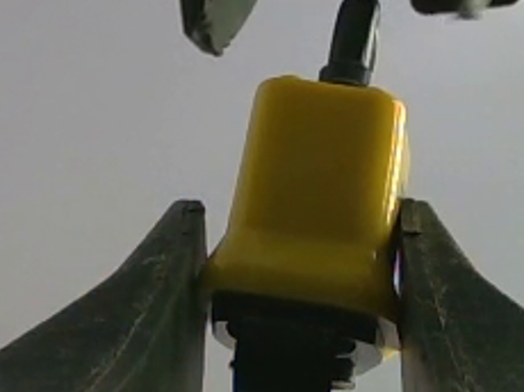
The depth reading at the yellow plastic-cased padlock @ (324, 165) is 128 mm.
